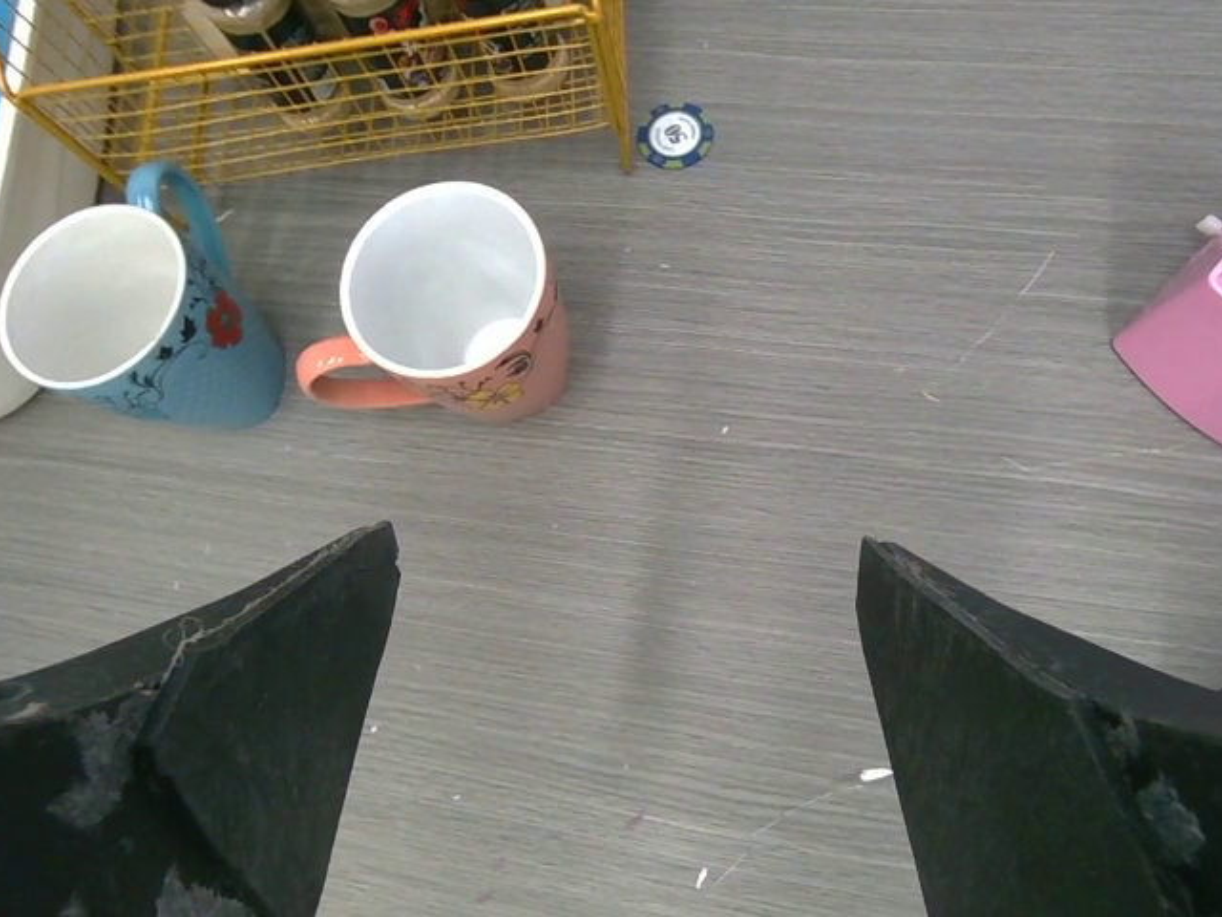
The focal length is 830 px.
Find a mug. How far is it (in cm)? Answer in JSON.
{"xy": [119, 314], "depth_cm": 36.7}
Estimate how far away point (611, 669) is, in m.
0.369
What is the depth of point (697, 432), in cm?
39.2
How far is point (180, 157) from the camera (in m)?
0.468
